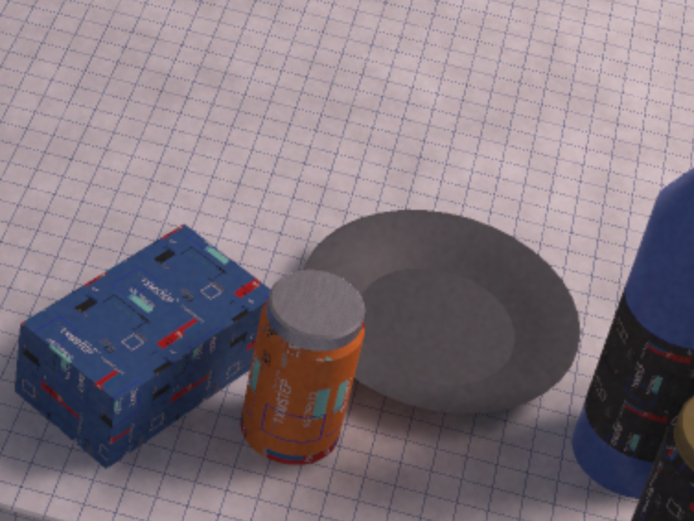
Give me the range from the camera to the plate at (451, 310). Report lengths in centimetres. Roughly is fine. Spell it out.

One hundred sixty-two centimetres

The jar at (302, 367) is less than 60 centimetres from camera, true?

No

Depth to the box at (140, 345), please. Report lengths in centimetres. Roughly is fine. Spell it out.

One hundred forty-five centimetres

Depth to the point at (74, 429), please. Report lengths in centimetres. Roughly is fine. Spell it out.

One hundred forty-six centimetres

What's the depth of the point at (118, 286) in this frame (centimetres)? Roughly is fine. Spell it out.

One hundred forty-nine centimetres

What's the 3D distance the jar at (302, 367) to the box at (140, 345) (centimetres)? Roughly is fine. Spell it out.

Twelve centimetres

